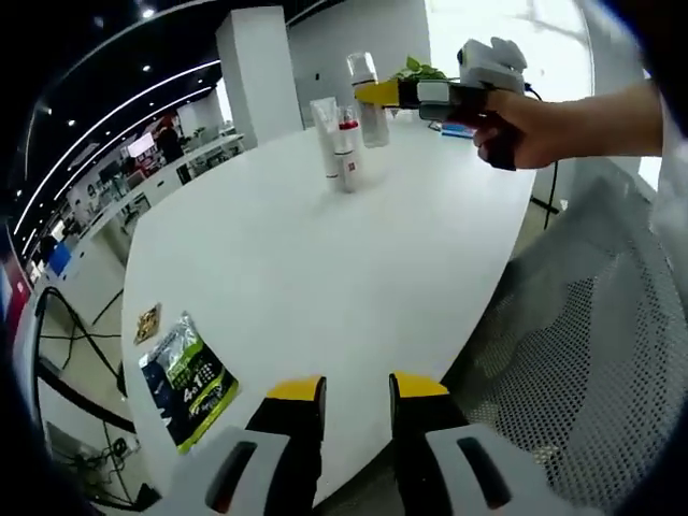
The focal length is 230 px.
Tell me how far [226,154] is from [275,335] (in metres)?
3.777

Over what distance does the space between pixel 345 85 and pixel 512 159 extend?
3.210 metres

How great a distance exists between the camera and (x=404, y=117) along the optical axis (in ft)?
3.590

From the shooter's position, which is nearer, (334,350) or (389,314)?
(334,350)

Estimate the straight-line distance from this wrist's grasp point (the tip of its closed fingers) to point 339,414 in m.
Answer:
0.077

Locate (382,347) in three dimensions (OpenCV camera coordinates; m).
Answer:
(0.025, 0.069, 0.201)

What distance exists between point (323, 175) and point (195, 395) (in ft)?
1.622

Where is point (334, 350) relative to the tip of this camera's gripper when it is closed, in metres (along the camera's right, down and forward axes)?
(-0.016, 0.023, 0.079)

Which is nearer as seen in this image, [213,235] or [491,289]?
[491,289]

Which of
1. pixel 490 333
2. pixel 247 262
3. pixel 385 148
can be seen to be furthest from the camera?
pixel 385 148

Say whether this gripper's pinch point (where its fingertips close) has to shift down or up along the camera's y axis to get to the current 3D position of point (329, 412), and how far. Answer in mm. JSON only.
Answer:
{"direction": "down", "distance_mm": 66}

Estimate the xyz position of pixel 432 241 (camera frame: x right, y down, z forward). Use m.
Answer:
(0.106, -0.043, 0.295)

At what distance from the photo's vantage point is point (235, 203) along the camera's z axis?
46.8 centimetres

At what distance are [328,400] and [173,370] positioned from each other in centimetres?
19.5

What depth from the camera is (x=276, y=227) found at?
362mm

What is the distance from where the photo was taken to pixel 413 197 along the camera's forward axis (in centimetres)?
38.5

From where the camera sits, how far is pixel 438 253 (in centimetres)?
27.9

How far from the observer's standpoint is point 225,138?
2.128 m

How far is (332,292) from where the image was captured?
0.831 feet

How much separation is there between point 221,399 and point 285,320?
111 millimetres

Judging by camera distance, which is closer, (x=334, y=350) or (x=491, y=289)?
(x=334, y=350)

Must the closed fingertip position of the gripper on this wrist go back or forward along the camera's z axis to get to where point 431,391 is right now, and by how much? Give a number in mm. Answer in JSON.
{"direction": "back", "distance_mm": 39}

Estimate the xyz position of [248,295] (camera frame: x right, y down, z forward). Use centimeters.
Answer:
(-13.3, 2.8, 26.3)

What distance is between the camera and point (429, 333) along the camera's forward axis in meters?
0.205

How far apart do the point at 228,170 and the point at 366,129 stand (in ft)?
2.479

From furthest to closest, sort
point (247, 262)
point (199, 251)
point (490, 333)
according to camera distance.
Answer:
1. point (199, 251)
2. point (247, 262)
3. point (490, 333)

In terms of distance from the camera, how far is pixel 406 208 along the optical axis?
0.360 metres
